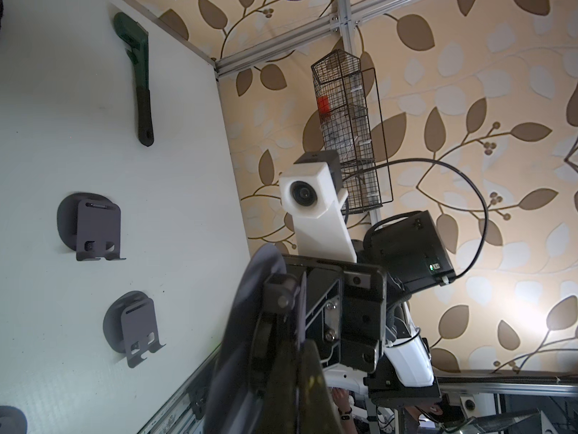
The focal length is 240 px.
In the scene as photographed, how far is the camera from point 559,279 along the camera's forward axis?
0.60 meters

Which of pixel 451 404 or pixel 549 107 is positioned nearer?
pixel 549 107

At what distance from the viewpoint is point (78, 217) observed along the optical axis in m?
0.34

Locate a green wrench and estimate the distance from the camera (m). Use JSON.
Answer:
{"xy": [140, 75], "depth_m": 0.477}

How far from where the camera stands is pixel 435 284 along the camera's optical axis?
249 millimetres

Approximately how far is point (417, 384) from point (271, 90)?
32.07 inches

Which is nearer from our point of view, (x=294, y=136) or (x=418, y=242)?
(x=418, y=242)

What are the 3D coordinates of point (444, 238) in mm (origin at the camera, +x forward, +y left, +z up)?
(678, -447, -57)

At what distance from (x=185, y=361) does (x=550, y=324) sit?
0.92 m

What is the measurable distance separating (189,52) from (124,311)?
60.7 cm

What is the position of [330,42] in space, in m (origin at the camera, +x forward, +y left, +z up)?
(0.715, -0.124, 0.486)

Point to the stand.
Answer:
(252, 300)

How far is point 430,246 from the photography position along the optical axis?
0.775 ft

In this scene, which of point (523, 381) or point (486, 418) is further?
point (523, 381)

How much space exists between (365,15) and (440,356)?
0.95 m

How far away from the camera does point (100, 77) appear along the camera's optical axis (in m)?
0.42

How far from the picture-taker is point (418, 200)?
2.254 feet

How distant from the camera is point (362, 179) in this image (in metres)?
0.70

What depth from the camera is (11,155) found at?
30.3cm
